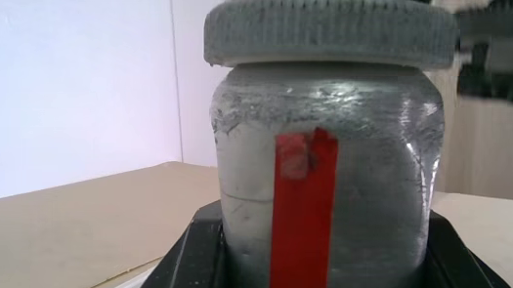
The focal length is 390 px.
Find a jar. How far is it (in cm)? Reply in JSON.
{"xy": [332, 245], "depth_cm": 6.2}
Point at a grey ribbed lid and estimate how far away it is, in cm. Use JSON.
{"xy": [328, 30], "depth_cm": 5.7}
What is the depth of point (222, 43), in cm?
6.3
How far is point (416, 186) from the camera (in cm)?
6.3
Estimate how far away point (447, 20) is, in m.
0.062
